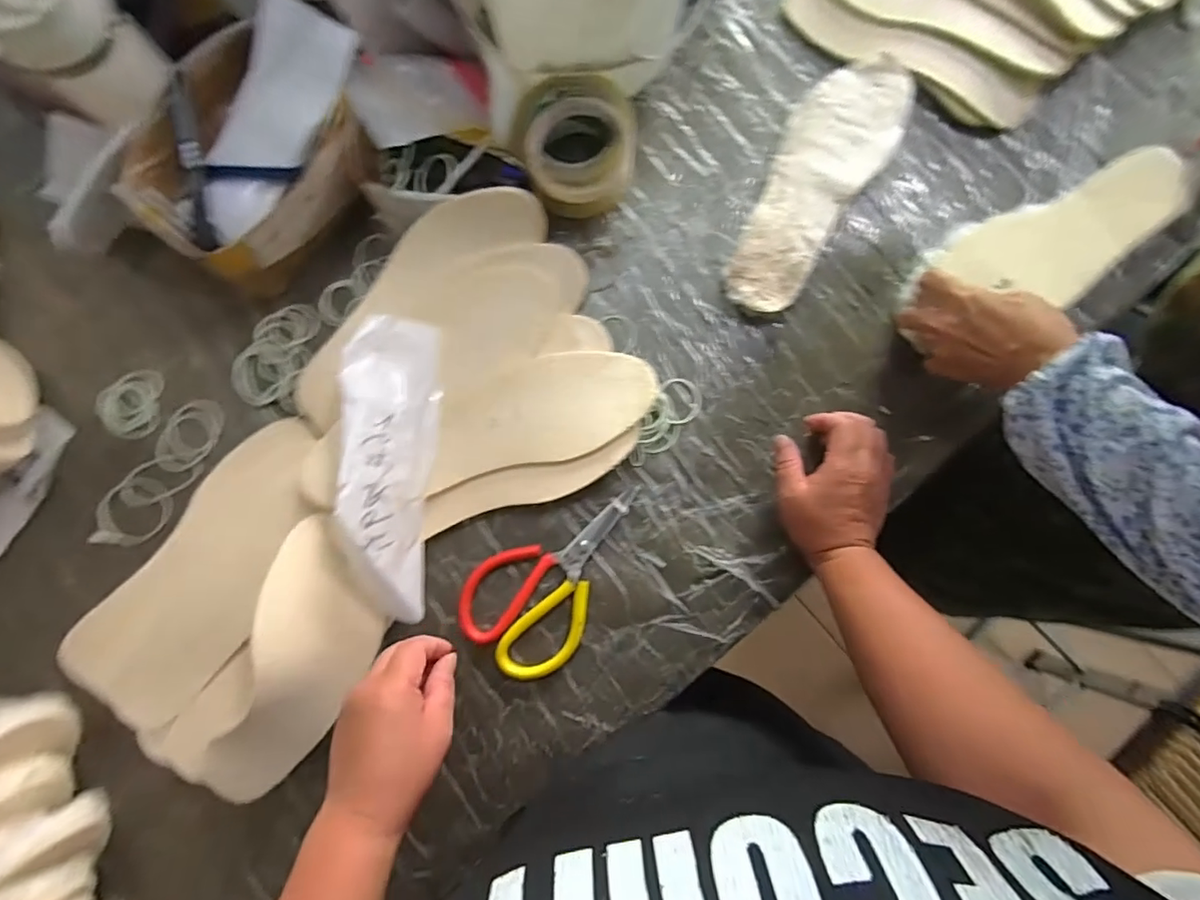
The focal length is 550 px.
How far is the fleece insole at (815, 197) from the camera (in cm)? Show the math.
Edges: (893, 58), (730, 300)
Real size parallel to the image plane ≈ 27.2 cm
Size in the image = √((893 − 730)² + (300 − 58)²) = 292 px
Distance = focal length × real size ÷ size in the image = 550 × 27.2 ÷ 292 = 51.2 cm
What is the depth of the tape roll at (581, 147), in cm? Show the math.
Edges: (574, 74), (574, 219)
Real size parallel to the image plane ≈ 13.3 cm
Size in the image = 219 − 74 = 145 px
Distance = focal length × real size ÷ size in the image = 550 × 13.3 ÷ 145 = 50.4 cm
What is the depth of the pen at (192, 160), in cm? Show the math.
Edges: (175, 68), (207, 252)
Real size parallel to the image plane ≈ 15.8 cm
Size in the image = √((207 − 175)² + (252 − 68)²) = 187 px
Distance = focal length × real size ÷ size in the image = 550 × 15.8 ÷ 187 = 46.5 cm
